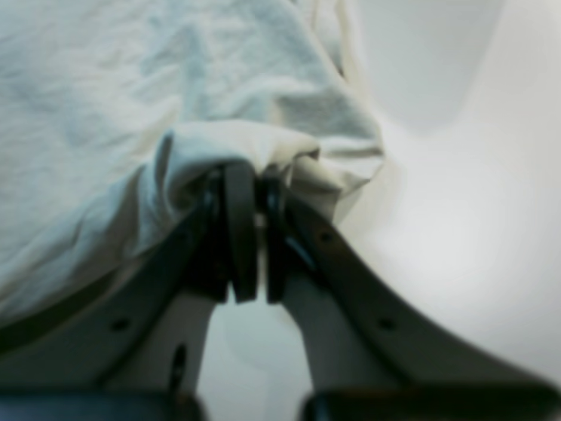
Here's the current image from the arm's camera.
From the camera's point of view, is the point at (52, 57) more than 0.1m away?
Yes.
I'd like to know which is nearer the camera: the point at (346, 97) or the point at (186, 97).
The point at (346, 97).
Determine whether the point at (66, 308) is positioned farther from the camera than the point at (222, 98).
No.
Camera-wise, the point at (245, 328) or the point at (376, 91), which is closer?
The point at (245, 328).
Now find how far the point at (245, 328) is from the point at (222, 98).
About 0.130m.
How much is the distance from the point at (376, 91) to the point at (66, 308)?
About 0.239m.
